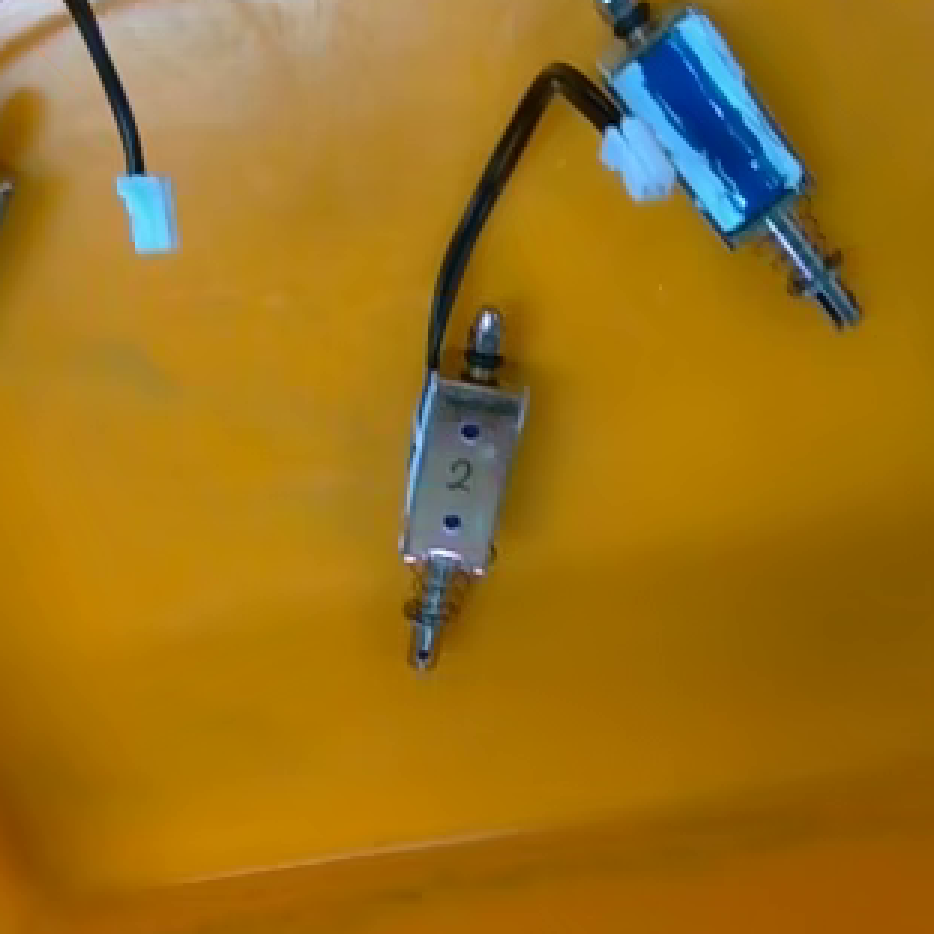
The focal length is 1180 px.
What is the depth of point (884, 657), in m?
0.208
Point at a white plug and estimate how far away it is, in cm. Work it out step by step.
Pixel: (633, 154)
Endpoints: (610, 126), (667, 195)
Size in pixels = sqrt((667 - 610)^2 + (195 - 126)^2) = 89 px
Actual size ≈ 1.3 cm
Depth = focal length * actual size / size in pixels = 1180 * 1.3 / 89 = 17.2 cm
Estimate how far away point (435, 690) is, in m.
0.208
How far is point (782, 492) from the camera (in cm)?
19.4
